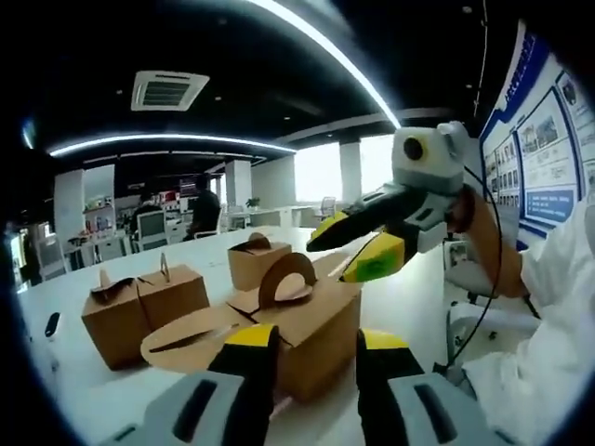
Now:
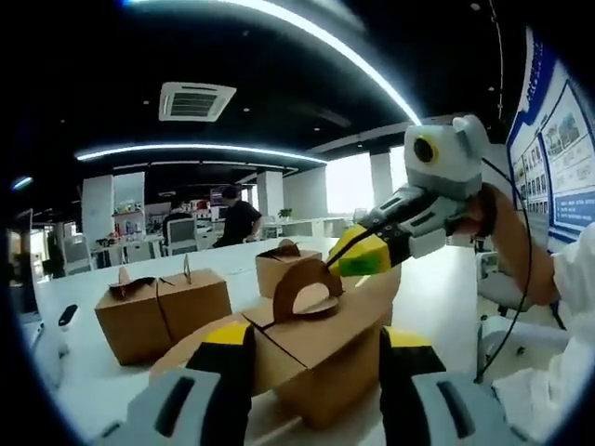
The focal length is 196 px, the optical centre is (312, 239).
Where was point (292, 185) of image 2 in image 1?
[260, 174]
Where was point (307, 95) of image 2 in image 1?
[280, 84]
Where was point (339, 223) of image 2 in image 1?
[307, 212]
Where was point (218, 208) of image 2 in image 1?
[186, 199]
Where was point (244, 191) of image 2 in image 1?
[213, 181]
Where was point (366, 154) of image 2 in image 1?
[336, 144]
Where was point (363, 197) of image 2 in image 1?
[332, 186]
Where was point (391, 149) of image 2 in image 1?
[361, 139]
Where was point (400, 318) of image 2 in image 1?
[369, 304]
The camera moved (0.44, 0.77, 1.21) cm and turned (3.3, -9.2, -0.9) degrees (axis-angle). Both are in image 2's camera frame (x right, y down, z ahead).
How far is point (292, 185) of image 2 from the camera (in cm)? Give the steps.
Same point in image 1: (260, 174)
Lens distortion: small
With the camera's turn undone = (260, 174) rotated by (-3.3, 9.2, 0.9) degrees = (294, 187)
Disparity in x = 294 − 292 = 2 px, too small to triangulate
Estimated depth ≈ 566.3 cm
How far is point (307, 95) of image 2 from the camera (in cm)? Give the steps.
Same point in image 1: (280, 84)
Lens distortion: too large to triangulate
Estimated depth ≈ 225.8 cm
